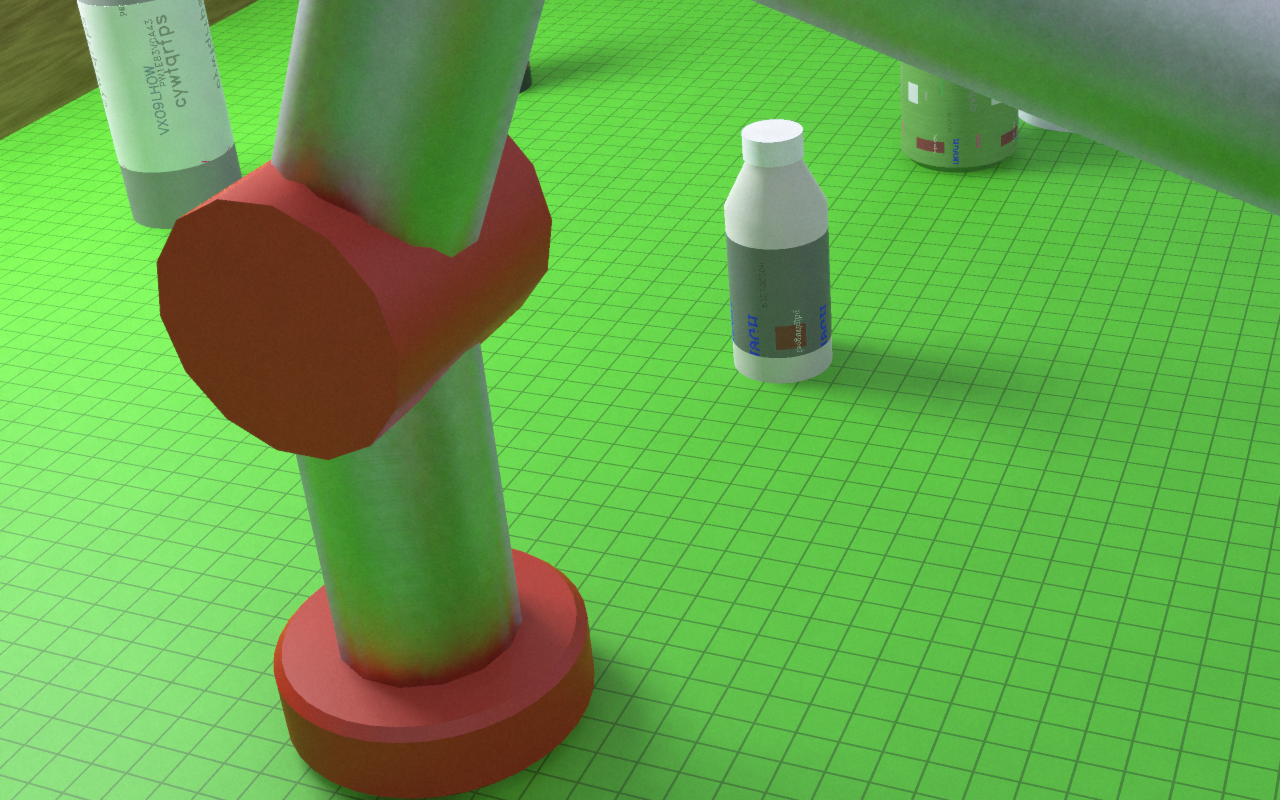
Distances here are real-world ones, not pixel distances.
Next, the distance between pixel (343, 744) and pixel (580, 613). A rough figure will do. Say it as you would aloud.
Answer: four inches
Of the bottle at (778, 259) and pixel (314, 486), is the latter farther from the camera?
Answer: no
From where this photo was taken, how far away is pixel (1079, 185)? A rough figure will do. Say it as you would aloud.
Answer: forty-one inches
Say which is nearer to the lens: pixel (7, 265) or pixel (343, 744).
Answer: pixel (343, 744)
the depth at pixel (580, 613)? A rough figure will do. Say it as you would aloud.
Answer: twenty-six inches
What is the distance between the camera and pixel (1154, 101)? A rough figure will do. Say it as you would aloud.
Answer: fifteen inches
